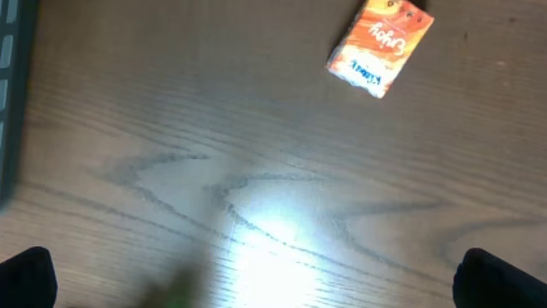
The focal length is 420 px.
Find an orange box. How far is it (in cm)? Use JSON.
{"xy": [392, 25], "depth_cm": 31.4}
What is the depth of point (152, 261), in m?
0.410
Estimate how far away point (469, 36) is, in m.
0.345
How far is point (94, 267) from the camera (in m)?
0.417
